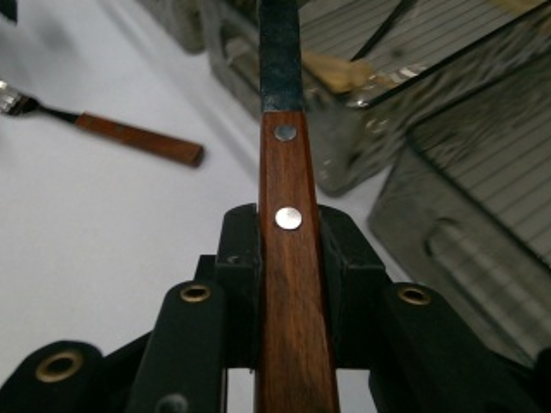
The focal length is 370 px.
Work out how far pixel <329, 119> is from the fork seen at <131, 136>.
around 13.6 centimetres
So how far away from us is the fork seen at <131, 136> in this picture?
around 24.4 centimetres
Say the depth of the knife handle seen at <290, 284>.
around 7.8 centimetres
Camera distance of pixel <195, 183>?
around 23.6 centimetres
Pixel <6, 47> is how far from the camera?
around 30.9 centimetres
